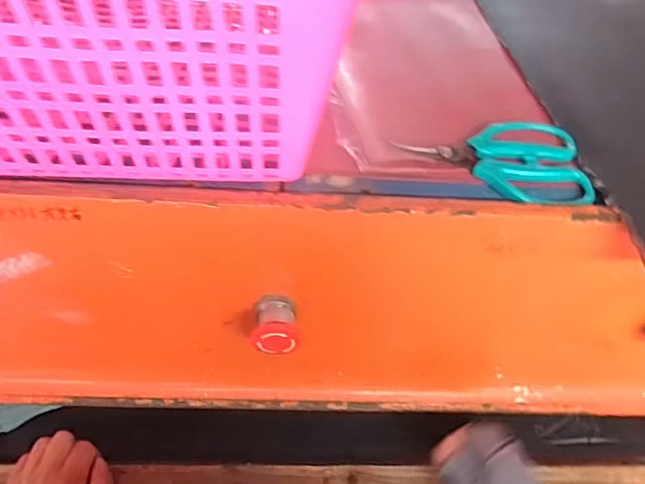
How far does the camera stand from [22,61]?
259mm

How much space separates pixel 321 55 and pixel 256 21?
42 millimetres

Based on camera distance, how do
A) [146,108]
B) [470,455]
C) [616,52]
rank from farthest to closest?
[616,52] > [470,455] > [146,108]

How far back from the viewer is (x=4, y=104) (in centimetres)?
28.3

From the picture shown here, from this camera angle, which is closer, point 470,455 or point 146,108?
point 146,108

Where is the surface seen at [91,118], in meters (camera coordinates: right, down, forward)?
(-0.131, -0.070, 0.292)

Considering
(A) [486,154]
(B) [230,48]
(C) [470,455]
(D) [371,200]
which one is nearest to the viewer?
(B) [230,48]

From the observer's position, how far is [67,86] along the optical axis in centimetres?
27.2

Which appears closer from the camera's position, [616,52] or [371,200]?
[371,200]

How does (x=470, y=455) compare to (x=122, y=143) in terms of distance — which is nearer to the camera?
(x=122, y=143)

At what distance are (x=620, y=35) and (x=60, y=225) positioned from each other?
56.5 cm

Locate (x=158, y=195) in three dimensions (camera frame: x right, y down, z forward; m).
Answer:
(-0.106, -0.030, 0.333)

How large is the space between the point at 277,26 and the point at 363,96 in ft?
0.575

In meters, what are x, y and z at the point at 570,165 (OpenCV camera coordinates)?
(0.188, -0.058, 0.390)

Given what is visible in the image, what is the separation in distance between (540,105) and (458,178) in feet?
0.423

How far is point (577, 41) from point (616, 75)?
0.255 ft

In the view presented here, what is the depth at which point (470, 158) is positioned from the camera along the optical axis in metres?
0.380

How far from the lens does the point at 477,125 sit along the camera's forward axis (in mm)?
406

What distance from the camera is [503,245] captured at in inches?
14.40

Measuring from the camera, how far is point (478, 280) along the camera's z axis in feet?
1.348

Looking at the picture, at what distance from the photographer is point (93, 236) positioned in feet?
1.151

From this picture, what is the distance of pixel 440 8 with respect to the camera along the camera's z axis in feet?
1.807

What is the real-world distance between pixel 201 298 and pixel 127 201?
0.107 metres
